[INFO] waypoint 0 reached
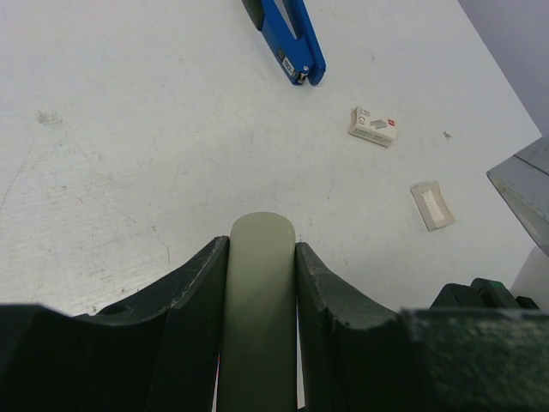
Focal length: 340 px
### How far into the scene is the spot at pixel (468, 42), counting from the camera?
51.8 centimetres.

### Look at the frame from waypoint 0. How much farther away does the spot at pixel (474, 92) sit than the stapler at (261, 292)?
35.5 centimetres.

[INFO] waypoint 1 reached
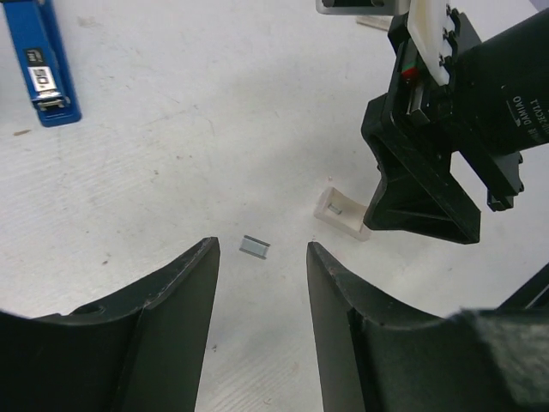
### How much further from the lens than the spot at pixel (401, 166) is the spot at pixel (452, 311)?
14.6 centimetres.

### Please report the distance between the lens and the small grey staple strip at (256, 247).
29.3 centimetres.

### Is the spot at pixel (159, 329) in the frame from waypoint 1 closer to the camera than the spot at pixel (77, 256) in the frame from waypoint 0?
Yes.

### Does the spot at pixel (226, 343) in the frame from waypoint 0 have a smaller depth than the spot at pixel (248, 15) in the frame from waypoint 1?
Yes.

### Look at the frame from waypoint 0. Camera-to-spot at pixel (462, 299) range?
12.4 centimetres.

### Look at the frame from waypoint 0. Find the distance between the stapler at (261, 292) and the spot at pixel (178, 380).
5.5 centimetres.

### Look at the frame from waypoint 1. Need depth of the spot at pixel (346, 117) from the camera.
36.1 centimetres.

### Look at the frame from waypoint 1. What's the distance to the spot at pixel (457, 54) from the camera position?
15.3 centimetres.

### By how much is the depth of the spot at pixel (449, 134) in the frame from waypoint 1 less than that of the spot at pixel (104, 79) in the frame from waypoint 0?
17.1 centimetres.

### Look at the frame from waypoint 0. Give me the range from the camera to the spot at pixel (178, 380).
7.6 centimetres.

